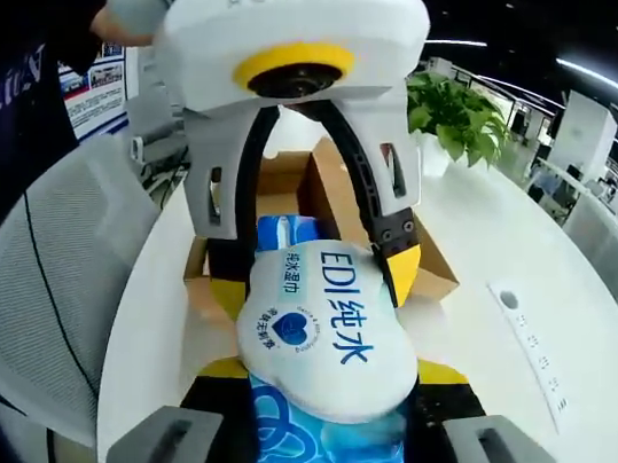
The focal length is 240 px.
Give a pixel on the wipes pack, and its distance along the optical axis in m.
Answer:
(322, 336), 0.086 m

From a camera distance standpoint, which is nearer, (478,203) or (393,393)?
(393,393)

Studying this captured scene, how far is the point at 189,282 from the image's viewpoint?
0.194 m

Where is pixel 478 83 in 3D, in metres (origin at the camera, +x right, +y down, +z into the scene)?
(4.173, -3.967, 4.197)

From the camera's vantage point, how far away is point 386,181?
0.332ft

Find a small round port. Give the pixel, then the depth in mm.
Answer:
(511,299), 286 mm

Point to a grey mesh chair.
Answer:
(36,284)

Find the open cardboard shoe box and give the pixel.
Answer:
(437,275)

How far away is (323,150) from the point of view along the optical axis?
1.427 feet

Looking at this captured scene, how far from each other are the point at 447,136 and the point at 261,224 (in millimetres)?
467

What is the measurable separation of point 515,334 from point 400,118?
1.183 ft

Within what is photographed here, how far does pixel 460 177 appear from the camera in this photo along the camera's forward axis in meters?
0.664

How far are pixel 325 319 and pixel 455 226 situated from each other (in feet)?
1.498

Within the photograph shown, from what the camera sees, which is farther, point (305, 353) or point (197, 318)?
point (197, 318)

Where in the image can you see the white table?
[506,238]

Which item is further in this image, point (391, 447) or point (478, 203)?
point (478, 203)

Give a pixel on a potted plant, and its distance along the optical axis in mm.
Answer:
[454, 118], 472 mm

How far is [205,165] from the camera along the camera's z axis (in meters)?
0.098

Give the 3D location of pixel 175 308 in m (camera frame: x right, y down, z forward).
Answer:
(-0.170, 0.093, 0.261)

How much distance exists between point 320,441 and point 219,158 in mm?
117

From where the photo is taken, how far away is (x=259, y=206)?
437mm

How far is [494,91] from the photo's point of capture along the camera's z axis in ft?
13.121

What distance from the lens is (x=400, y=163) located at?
3.88 inches
